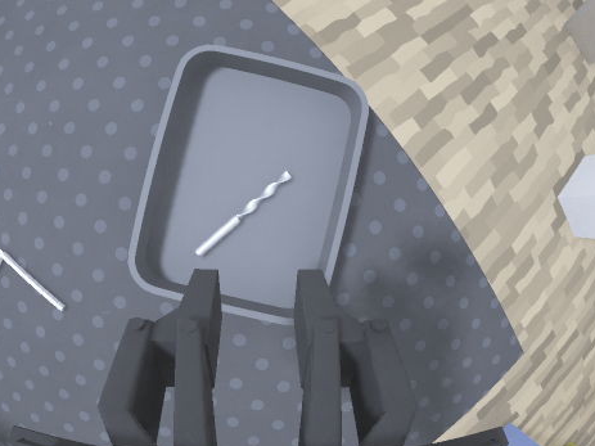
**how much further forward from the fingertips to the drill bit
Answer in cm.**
That'd be 12 centimeters.

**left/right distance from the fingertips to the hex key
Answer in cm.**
Roughly 19 centimeters left for the hex key.

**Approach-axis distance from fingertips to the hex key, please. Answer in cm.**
That'd be 9 centimeters.

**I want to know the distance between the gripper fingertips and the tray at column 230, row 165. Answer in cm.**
Looks like 14 centimeters.

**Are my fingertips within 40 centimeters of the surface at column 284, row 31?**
yes

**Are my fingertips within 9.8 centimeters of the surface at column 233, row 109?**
no

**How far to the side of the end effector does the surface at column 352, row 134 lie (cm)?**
About 7 centimeters right.

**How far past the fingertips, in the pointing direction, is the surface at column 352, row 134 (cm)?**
Approximately 14 centimeters.

